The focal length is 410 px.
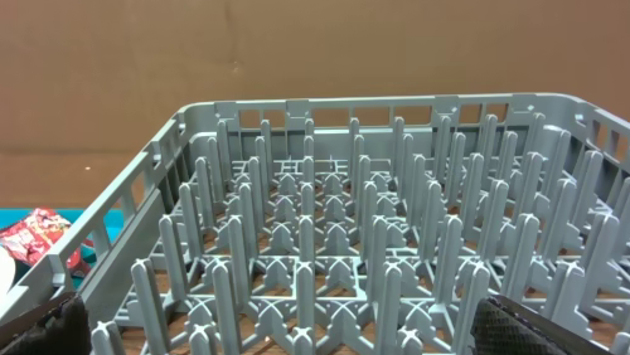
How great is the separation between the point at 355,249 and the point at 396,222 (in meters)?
0.059

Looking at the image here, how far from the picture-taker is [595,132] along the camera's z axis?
18.89 inches

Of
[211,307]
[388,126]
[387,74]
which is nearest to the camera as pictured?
[211,307]

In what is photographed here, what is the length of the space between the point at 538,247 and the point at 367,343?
0.713 feet

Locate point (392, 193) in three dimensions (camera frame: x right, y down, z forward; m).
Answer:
(0.090, 0.018, 0.490)

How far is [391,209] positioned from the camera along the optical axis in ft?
1.478

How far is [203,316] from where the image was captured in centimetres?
29.8

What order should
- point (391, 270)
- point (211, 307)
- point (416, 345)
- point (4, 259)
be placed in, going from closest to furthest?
1. point (416, 345)
2. point (391, 270)
3. point (211, 307)
4. point (4, 259)

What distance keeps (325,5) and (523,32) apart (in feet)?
0.851

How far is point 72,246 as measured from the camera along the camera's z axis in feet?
0.859

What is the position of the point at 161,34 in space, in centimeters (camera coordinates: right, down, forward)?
(-21.8, -20.3, 55.8)

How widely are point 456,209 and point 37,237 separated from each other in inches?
17.69

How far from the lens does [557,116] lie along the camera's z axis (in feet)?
1.749

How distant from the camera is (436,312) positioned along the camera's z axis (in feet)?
1.056

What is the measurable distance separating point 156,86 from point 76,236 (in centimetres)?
37.6

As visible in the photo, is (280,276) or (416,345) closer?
(416,345)

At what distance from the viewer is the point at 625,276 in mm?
372

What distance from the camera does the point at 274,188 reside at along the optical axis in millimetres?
512

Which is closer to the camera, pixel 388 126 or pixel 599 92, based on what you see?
pixel 388 126

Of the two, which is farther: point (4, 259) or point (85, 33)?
point (85, 33)

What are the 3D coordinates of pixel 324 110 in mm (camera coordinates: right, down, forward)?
(12, -91, 549)

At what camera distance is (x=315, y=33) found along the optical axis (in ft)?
1.815

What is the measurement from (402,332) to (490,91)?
1.365ft
